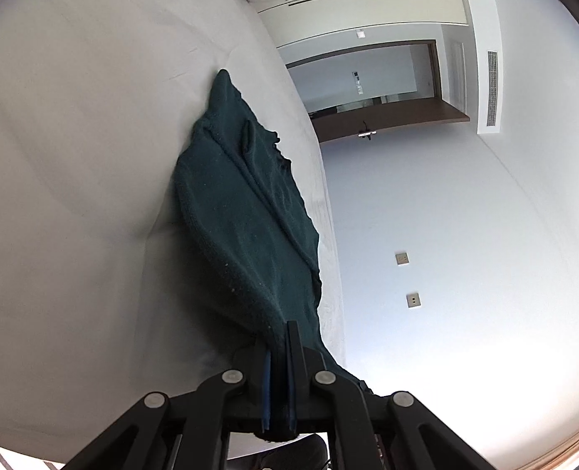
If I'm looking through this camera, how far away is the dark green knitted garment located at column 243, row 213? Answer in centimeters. Approx. 32.3 centimetres.
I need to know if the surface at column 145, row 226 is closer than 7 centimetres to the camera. No.
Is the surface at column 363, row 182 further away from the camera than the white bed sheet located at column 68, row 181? Yes.
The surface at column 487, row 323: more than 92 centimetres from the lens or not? Yes.
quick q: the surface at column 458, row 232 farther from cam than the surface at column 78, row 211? Yes.
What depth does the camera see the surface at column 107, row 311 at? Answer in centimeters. Approx. 12.2 centimetres.
